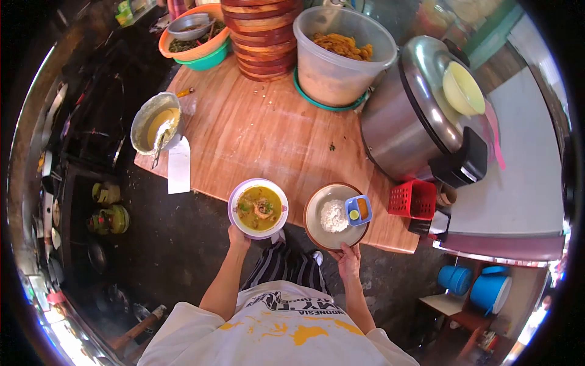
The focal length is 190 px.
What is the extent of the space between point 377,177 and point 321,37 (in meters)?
0.539

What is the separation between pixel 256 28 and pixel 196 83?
1.289 ft

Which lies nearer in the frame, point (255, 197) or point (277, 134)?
point (255, 197)

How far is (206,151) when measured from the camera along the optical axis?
1.966ft

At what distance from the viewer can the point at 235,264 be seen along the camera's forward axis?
1.411ft

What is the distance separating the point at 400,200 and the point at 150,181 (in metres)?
1.847

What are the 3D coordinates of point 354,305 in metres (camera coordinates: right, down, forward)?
(0.167, 0.337, 0.391)

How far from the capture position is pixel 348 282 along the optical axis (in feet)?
1.475

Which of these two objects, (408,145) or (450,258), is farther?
(450,258)

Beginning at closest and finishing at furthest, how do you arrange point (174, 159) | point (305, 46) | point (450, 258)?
1. point (305, 46)
2. point (174, 159)
3. point (450, 258)

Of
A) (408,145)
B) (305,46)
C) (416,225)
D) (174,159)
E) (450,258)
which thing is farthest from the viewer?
(450,258)

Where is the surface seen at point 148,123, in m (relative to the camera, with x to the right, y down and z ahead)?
(-0.560, -0.215, 0.558)

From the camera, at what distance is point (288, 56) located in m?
0.544

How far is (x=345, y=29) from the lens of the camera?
50.4 centimetres

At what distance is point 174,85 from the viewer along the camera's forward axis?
0.633 metres

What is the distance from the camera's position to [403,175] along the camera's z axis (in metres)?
0.515

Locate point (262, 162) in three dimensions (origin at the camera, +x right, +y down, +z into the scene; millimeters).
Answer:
(-92, -52, 604)

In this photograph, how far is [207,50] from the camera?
1.647ft

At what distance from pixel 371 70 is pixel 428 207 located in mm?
461

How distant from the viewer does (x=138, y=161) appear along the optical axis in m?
0.588

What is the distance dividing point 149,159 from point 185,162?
18.7 centimetres

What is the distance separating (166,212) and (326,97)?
147.1 centimetres

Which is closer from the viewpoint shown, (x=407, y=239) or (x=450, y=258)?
(x=407, y=239)
